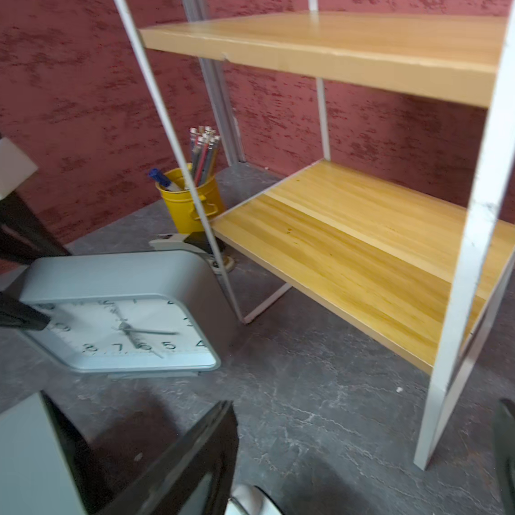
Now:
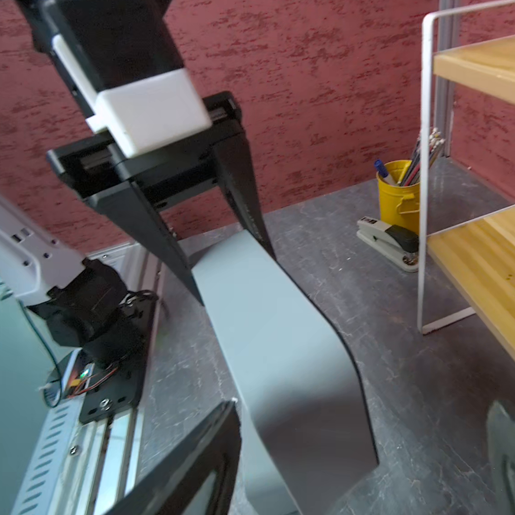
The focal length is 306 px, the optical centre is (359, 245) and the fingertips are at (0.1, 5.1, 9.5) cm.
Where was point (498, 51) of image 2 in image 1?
[199, 26]
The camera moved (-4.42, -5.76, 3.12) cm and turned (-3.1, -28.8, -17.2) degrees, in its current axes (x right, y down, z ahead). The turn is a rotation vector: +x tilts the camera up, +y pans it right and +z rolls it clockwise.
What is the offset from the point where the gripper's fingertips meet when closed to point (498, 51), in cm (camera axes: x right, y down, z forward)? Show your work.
Match in image 1: (199, 26)
Lens distortion: small, but non-square pixels can throw off triangulation
Depth: about 22.5 cm
Right of the camera: about 10.3 cm
Down from the camera: about -13.3 cm
From the fingertips = (right, down, depth) - fingertips = (10.3, -13.3, 22.5) - (0.1, 5.1, 9.5) = (10.2, -18.4, 13.0) cm
Is that point where the fingertips would close? no
